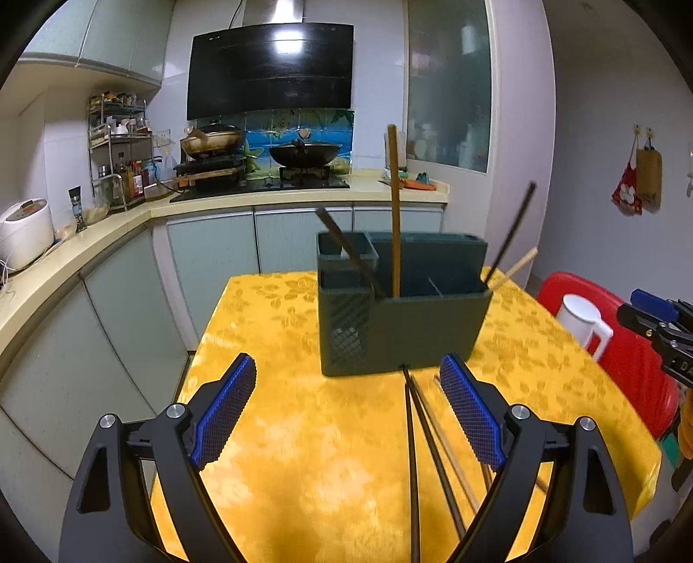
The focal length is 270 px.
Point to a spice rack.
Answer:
(119,142)

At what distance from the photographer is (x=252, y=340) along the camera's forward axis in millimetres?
381

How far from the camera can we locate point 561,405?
253mm

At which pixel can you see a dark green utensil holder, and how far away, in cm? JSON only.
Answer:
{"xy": [403, 316], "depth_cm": 28.7}

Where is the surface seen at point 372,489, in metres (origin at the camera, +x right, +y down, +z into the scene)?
(0.025, 0.188, 0.197)

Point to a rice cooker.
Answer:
(24, 232)

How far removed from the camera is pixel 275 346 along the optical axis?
14.67 inches

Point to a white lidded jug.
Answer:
(583, 321)

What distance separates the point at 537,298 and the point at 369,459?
0.83 m

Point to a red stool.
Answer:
[637,347]

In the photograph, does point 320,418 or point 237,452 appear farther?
point 320,418

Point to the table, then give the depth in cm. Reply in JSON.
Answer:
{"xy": [277, 303], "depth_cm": 46.9}

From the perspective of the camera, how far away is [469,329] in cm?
31.3

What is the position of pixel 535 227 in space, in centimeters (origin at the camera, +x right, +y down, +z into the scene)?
(73.4, -23.5, 82.3)

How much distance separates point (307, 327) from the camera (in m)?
0.42

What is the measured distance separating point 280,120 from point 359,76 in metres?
0.51

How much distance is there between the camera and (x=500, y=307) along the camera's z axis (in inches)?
18.58

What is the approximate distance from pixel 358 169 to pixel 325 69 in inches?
24.02

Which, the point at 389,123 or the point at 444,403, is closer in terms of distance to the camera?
the point at 444,403

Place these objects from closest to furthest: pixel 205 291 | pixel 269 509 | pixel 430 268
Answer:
pixel 269 509, pixel 430 268, pixel 205 291

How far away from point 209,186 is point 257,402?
1.05 meters

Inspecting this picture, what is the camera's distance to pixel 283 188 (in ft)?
3.13

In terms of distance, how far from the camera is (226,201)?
0.86 m
